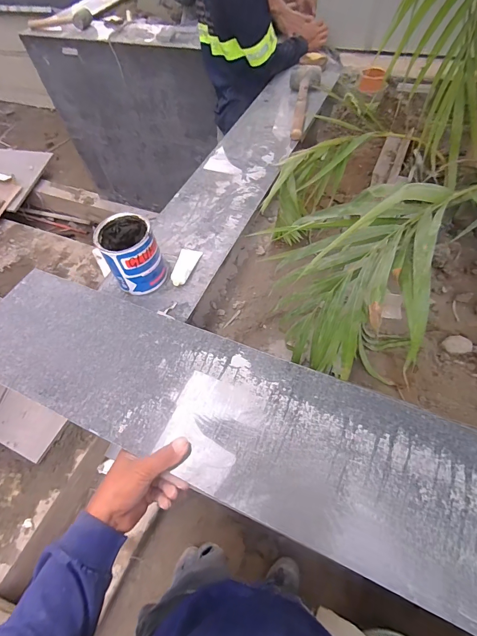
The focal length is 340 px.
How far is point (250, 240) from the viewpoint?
80.9 centimetres

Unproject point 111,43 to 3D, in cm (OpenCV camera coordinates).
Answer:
(-53.7, -116.6, 142.6)

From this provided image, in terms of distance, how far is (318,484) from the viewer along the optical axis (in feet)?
1.387

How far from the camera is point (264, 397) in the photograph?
49.1cm

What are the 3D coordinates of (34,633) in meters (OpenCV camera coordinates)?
(-0.204, 0.315, 0.335)

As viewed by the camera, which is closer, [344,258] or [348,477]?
[348,477]

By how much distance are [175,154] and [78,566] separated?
6.060 feet

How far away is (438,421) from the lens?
1.488 feet

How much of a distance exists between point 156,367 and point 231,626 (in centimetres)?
33.5

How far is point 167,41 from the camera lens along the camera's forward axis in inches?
55.65

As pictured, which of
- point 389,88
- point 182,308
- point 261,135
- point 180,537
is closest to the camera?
point 182,308

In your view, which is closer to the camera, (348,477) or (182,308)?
(348,477)

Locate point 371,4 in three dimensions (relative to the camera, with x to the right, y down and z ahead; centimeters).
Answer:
(46.2, -108.7, 116.4)

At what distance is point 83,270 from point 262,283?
169.3 cm

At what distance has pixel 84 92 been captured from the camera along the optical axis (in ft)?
5.667

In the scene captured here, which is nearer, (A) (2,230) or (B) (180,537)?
(B) (180,537)

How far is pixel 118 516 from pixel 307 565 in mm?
1039

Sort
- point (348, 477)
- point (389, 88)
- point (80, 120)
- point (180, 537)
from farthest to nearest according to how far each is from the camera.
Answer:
point (80, 120) > point (180, 537) > point (389, 88) > point (348, 477)

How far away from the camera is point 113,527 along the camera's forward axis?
414 mm

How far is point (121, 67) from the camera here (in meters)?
1.520

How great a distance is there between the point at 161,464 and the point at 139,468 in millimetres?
28

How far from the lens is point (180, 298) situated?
651 mm

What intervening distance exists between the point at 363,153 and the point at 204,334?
83.5 centimetres
